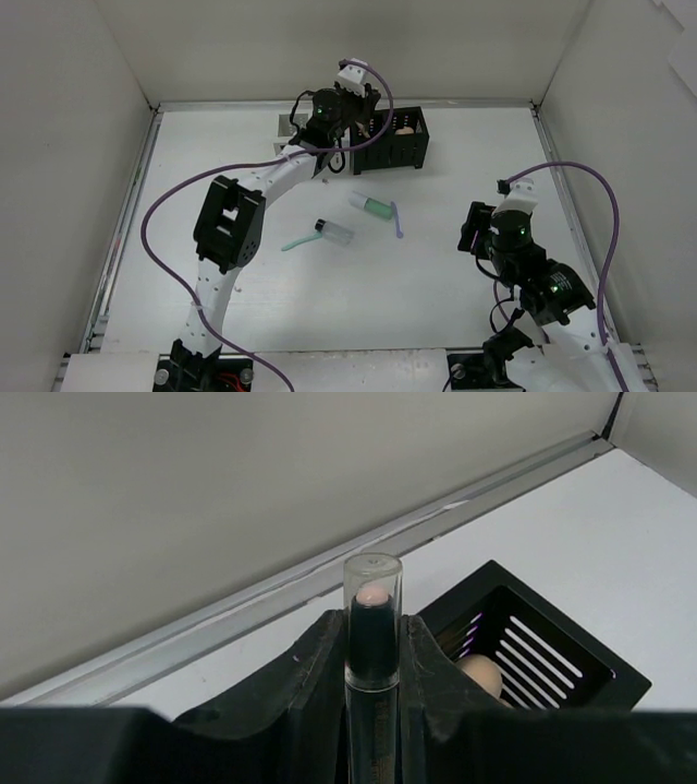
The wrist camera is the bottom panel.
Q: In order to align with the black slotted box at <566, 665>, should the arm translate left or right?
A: My answer: right.
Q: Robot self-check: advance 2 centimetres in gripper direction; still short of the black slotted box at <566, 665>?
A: yes
